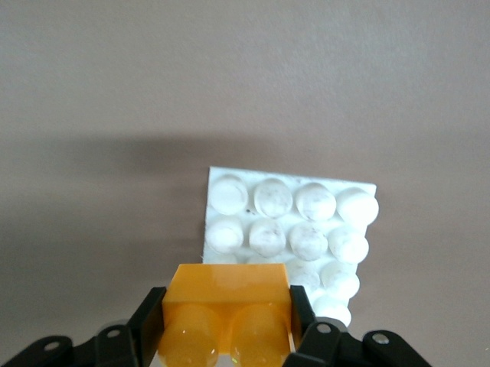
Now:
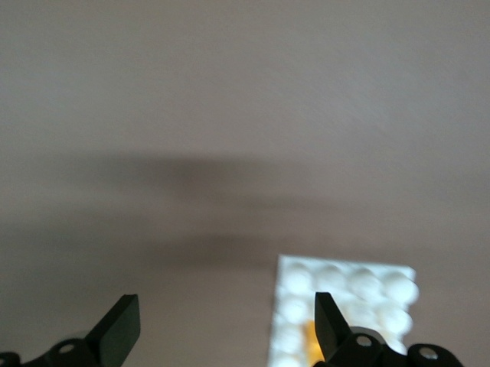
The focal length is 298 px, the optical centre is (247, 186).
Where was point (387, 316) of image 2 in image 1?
[342, 243]
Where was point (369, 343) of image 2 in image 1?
on the gripper
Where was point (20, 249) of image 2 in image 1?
out of view
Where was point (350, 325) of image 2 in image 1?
[296, 254]
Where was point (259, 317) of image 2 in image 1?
[188, 250]
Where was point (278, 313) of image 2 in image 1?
[210, 244]
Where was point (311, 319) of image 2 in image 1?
[248, 249]
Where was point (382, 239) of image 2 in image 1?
[338, 145]
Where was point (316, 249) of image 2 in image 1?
[254, 160]
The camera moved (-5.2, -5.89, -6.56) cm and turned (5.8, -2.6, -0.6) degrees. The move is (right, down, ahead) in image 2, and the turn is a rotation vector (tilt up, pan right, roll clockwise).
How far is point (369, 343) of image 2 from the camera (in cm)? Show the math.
Same point in image 1: it moves with the camera, so can't triangulate
Estimated depth ≈ 10.1 cm
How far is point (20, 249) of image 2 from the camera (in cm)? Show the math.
Same point in image 1: out of view, so can't triangulate
Estimated depth ≈ 30.9 cm
